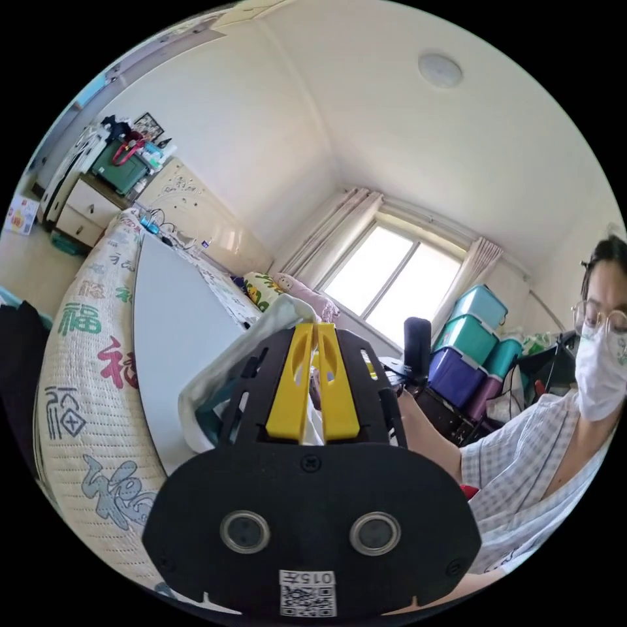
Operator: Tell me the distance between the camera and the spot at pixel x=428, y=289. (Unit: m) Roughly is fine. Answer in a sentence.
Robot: Seen from the camera, the spot at pixel x=428, y=289 lies at a depth of 2.0 m.
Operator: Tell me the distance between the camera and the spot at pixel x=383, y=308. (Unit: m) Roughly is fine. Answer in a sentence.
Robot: Seen from the camera, the spot at pixel x=383, y=308 lies at a depth of 2.2 m.
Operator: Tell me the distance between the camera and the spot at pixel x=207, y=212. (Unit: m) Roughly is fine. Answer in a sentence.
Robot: Seen from the camera, the spot at pixel x=207, y=212 lies at a depth of 1.5 m.
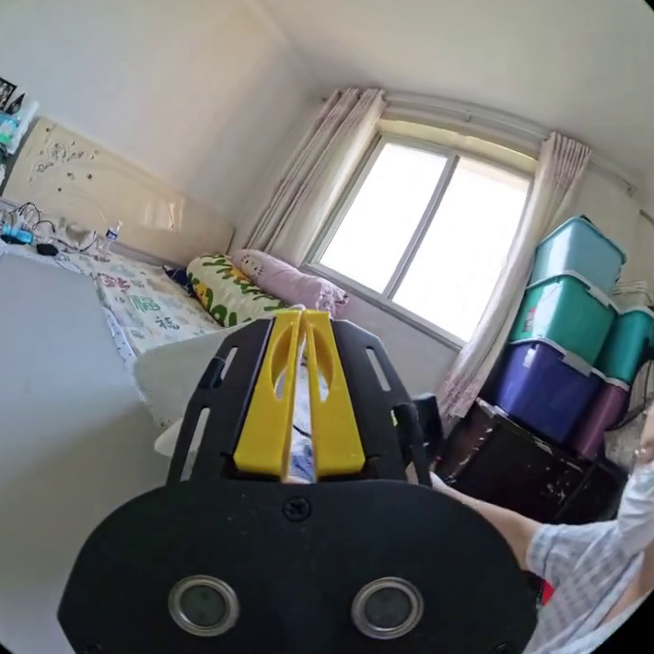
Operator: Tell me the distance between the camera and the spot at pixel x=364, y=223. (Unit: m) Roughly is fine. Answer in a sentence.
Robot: Seen from the camera, the spot at pixel x=364, y=223 lies at a depth of 2.1 m.
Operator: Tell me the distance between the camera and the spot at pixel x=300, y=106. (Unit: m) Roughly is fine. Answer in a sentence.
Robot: Seen from the camera, the spot at pixel x=300, y=106 lies at a depth of 2.1 m.
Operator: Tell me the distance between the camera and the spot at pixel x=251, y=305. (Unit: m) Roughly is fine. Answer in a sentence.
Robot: Seen from the camera, the spot at pixel x=251, y=305 lies at a depth of 1.3 m.
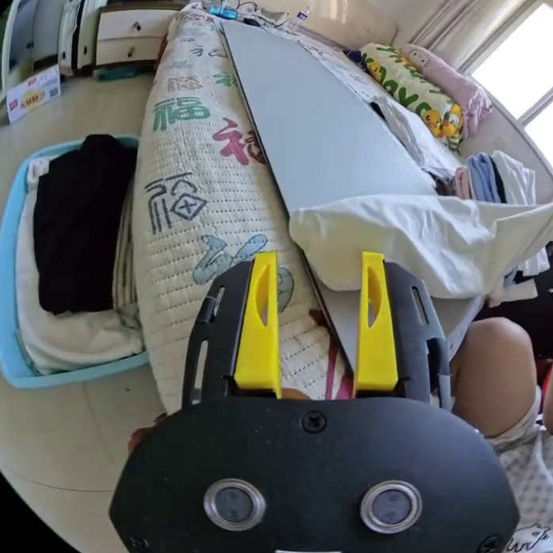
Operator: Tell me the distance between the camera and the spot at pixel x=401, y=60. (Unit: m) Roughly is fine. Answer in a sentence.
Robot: Seen from the camera, the spot at pixel x=401, y=60 lies at a depth of 0.9 m.
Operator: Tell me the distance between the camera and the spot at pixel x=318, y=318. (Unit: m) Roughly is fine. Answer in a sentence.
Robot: Seen from the camera, the spot at pixel x=318, y=318 lies at a depth of 0.2 m.
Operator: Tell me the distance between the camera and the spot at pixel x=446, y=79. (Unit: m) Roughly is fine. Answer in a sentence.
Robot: Seen from the camera, the spot at pixel x=446, y=79 lies at a depth of 0.8 m.
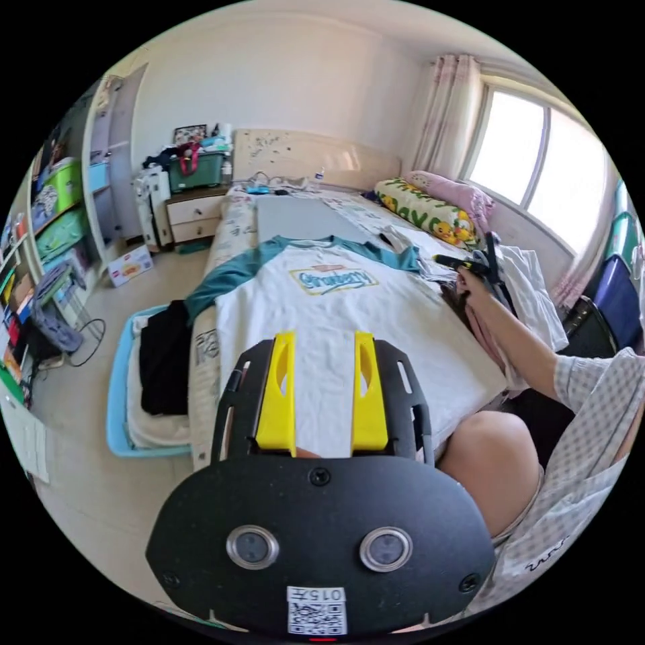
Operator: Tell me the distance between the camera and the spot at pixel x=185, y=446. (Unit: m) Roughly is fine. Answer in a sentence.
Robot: Seen from the camera, the spot at pixel x=185, y=446 lies at a depth of 0.3 m.
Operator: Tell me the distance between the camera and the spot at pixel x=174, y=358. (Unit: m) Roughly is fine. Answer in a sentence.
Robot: Seen from the camera, the spot at pixel x=174, y=358 lies at a depth of 0.4 m.
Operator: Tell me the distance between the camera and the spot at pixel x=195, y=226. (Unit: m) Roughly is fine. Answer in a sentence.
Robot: Seen from the camera, the spot at pixel x=195, y=226 lies at a depth of 1.2 m.
